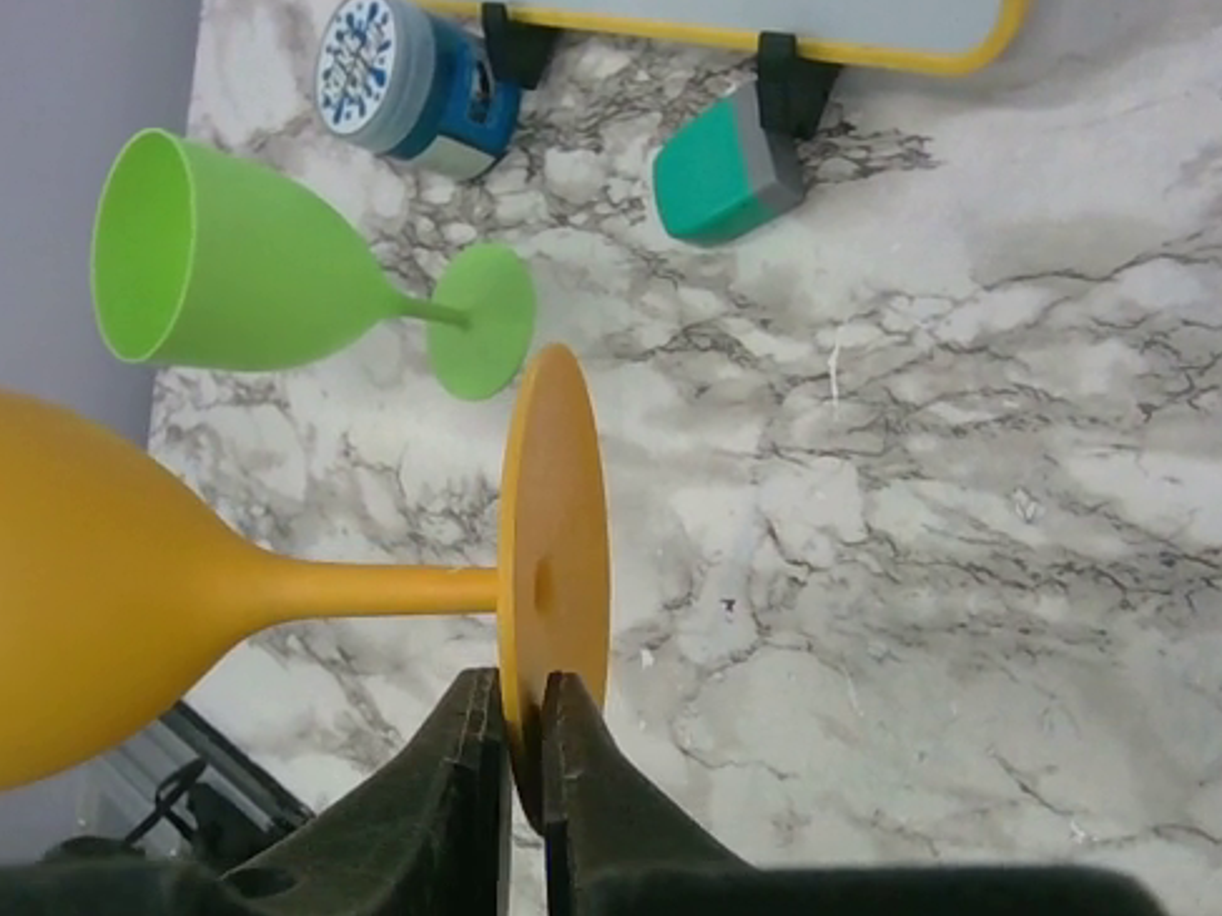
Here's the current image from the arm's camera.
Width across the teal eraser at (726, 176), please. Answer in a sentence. To grasp the teal eraser at (726, 176), the gripper must open about 5.3 cm.
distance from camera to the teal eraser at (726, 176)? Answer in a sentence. The teal eraser at (726, 176) has a depth from the camera of 35.2 cm.
